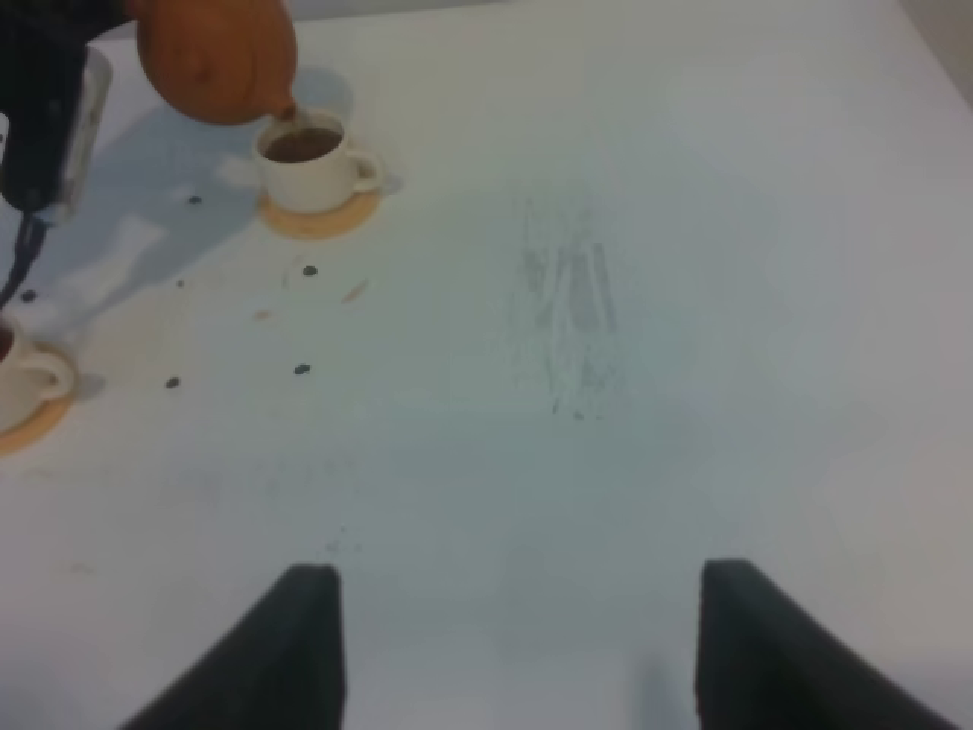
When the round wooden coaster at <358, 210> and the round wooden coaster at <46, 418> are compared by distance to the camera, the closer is the round wooden coaster at <46, 418>.
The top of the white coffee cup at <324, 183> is 41 mm above the tabletop.
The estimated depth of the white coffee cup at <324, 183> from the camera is 525 mm.
